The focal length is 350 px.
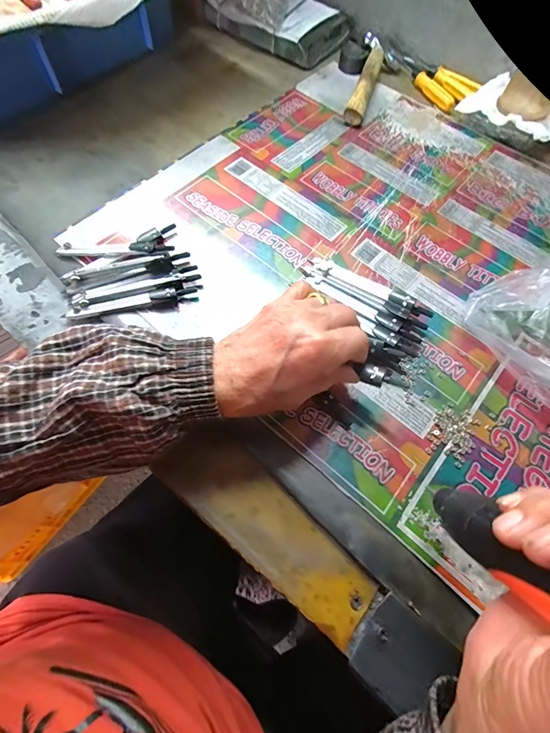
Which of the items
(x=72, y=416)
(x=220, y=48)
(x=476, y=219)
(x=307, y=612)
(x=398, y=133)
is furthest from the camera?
(x=220, y=48)

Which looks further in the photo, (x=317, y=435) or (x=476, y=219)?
(x=476, y=219)

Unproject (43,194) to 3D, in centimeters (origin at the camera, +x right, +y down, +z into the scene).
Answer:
(-24.2, -18.0, 36.9)

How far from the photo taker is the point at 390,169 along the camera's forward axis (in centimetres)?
41.4

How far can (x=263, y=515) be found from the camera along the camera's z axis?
0.253 meters

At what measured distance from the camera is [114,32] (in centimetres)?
38.9

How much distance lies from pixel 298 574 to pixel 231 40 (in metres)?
0.685

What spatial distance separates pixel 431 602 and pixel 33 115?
25.46 inches

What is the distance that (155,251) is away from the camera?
12.72 inches

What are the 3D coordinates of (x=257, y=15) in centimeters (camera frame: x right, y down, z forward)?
(-2.4, -46.9, 47.1)

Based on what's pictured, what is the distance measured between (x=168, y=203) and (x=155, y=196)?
0.057ft

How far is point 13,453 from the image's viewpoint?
7.69 inches

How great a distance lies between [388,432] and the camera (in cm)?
28.1

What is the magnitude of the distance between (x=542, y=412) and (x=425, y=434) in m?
0.105

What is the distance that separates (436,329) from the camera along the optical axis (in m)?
0.325

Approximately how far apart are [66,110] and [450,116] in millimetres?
482

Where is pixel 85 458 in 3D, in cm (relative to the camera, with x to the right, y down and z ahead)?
(-11.7, 5.7, 21.7)

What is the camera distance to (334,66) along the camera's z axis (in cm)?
50.0

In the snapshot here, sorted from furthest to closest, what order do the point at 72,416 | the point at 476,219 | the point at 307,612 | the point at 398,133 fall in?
the point at 398,133 > the point at 476,219 > the point at 307,612 > the point at 72,416

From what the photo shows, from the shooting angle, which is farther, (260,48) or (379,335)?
(260,48)

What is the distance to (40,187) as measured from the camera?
37.2 cm

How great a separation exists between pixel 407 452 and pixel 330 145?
0.367 meters

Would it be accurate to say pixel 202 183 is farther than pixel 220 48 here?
No
